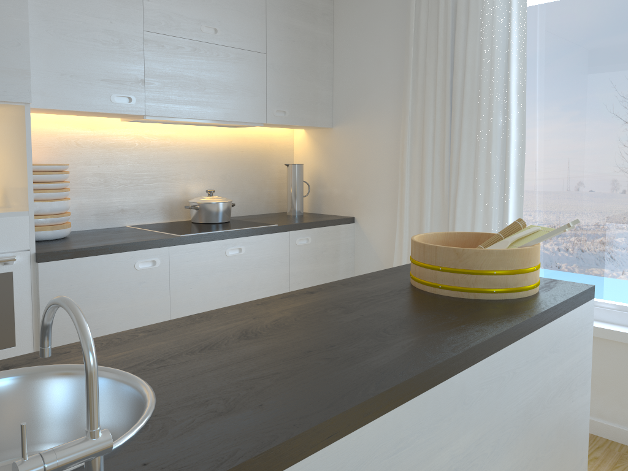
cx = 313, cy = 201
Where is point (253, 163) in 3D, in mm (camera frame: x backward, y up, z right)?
(-3738, 260, -416)

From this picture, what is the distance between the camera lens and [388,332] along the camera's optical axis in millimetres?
1186

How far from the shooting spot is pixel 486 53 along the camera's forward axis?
2.84 m

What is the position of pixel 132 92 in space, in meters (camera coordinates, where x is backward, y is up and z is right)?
(-2.66, 0.53, -0.89)

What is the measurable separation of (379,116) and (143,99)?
1467mm

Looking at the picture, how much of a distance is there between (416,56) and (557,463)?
7.53 ft

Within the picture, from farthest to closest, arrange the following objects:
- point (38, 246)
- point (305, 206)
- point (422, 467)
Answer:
point (305, 206) → point (38, 246) → point (422, 467)

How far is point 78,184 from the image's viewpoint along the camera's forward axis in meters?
2.88

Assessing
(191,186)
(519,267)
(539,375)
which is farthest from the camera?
(191,186)

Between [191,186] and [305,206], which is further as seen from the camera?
[305,206]

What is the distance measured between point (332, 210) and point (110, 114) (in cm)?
165

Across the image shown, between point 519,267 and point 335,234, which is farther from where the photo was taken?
point 335,234

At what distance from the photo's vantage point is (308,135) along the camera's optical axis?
3892 mm

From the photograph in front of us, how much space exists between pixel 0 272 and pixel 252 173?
1870 mm

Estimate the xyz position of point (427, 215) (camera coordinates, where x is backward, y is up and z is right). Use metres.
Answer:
(-3.12, -0.08, 0.65)

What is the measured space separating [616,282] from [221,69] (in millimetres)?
2314

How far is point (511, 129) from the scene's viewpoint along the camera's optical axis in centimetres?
278

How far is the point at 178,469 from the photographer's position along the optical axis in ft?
2.16

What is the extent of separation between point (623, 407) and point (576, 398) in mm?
1257

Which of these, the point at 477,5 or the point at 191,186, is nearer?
the point at 477,5

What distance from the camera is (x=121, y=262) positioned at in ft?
8.06

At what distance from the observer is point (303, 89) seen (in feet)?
11.5

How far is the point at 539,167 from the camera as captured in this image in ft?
9.36
